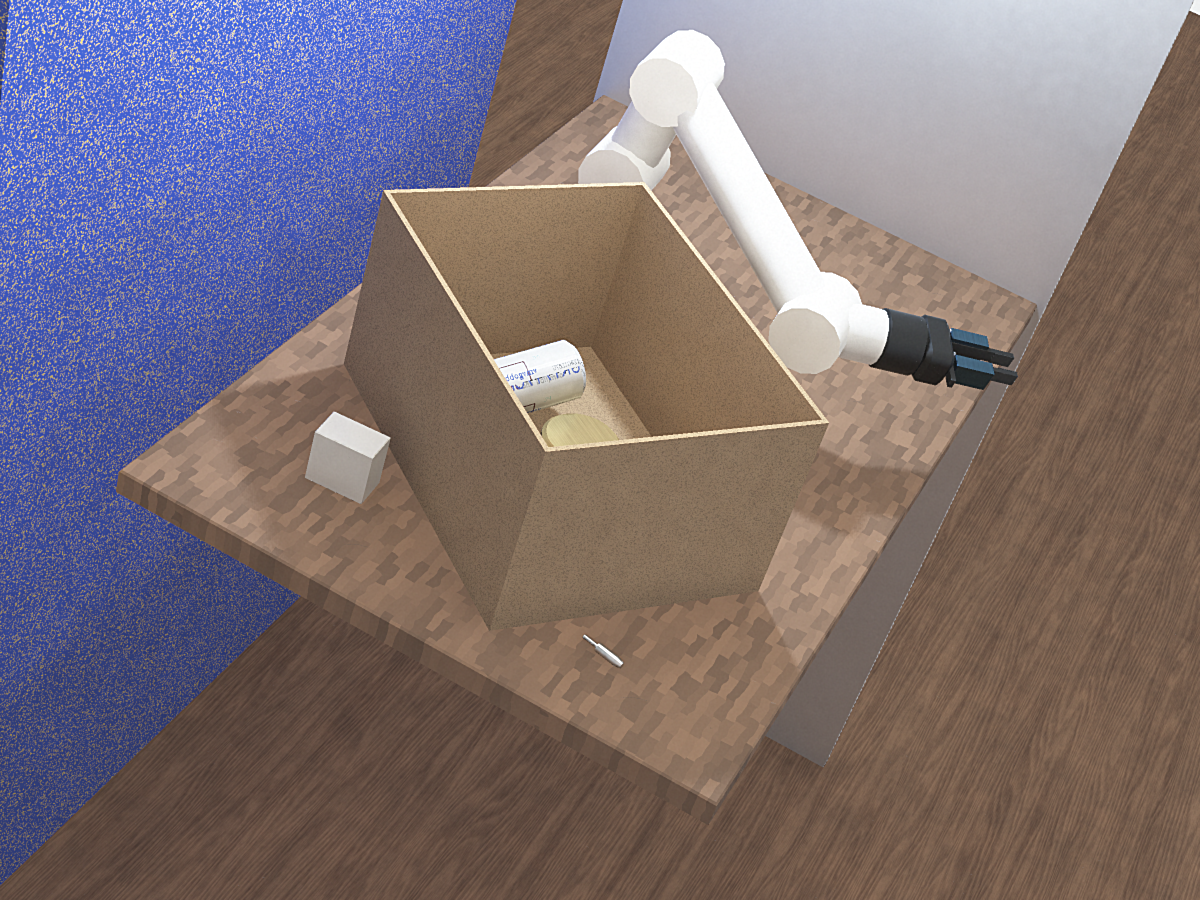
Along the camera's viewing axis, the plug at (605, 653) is 1.90 m out.
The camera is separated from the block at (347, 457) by 1.96 m.
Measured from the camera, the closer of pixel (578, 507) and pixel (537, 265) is pixel (578, 507).
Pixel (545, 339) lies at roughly 2.25 m from the camera.
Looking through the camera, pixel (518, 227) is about 2.12 m away.
